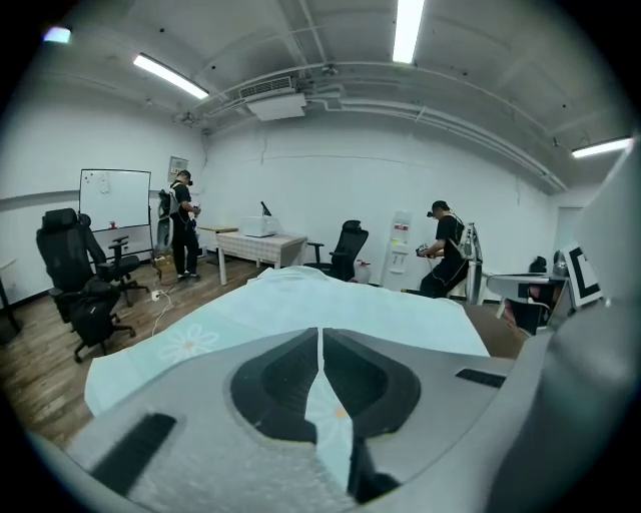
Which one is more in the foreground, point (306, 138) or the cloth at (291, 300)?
cloth at (291, 300)

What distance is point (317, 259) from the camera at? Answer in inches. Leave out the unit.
81.8

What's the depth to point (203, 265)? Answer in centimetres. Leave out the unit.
258.4

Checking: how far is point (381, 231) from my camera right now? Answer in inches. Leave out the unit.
89.0

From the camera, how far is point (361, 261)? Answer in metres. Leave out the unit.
2.191

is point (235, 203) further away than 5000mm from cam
No

